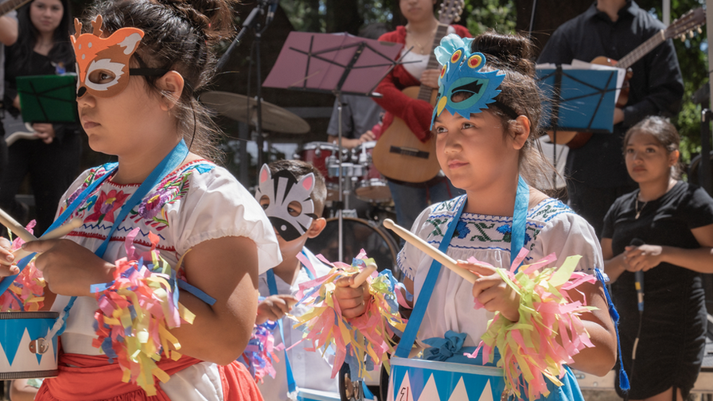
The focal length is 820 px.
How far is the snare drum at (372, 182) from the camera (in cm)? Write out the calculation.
Edges: (372, 162), (372, 202)
Real size ≈ 31.3 cm
Size in the image = 202 − 162 = 40 px
Depth = focal length × real size ÷ size in the image = 820 × 31.3 ÷ 40 = 641.6 cm
